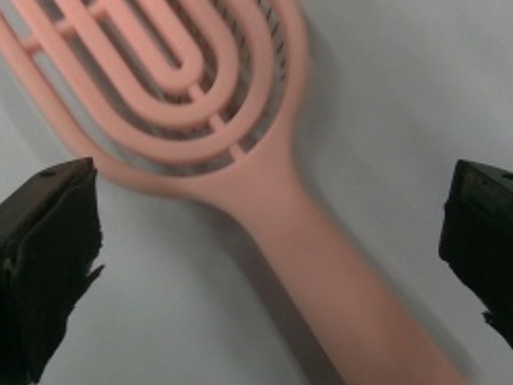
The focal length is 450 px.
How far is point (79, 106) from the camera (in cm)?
14.9
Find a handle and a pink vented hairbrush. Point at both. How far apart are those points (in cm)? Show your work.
Handle: at (394, 367), depth: about 11.8 cm
Pink vented hairbrush: at (135, 9), depth: about 12.9 cm
Offset across the image: about 12.1 cm
Depth offset = 12.9 - 11.8 = 1.1 cm
Straight-line distance = sqrt(offset across the image^2 + depth offset^2) = sqrt(12.1^2 + 1.1^2) = 12.1 cm
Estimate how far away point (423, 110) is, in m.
0.155
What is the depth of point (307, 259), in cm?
12.3
